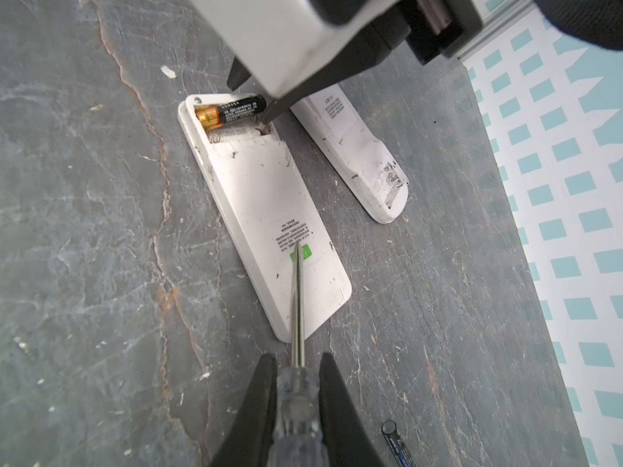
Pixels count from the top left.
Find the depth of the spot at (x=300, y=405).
Approximately 2.9 in.

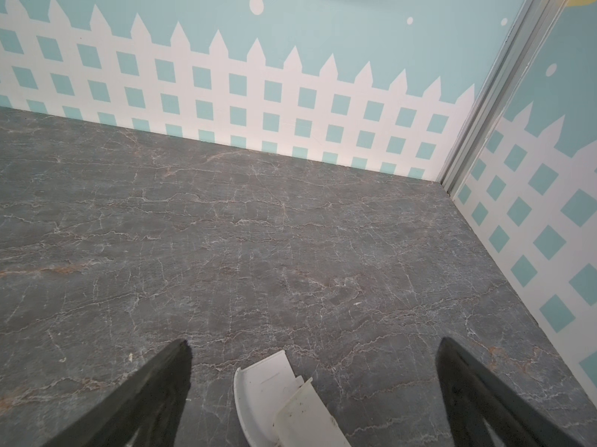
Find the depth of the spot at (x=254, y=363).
Approximately 7.7 in.

